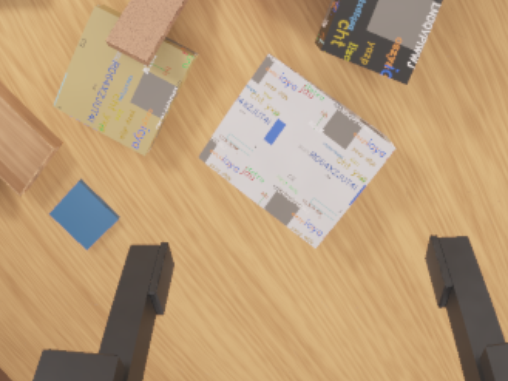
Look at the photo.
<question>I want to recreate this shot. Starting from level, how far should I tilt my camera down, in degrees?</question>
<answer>~67 degrees</answer>
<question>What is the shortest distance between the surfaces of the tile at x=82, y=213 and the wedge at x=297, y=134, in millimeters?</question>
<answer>~109 mm</answer>
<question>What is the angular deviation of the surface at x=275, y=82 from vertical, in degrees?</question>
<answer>~74 degrees</answer>
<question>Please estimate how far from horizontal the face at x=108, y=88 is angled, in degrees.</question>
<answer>~0 degrees</answer>
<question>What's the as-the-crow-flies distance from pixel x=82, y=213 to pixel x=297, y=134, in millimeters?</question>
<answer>~240 mm</answer>
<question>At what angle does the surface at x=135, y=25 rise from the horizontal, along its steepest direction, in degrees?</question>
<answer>~24 degrees</answer>
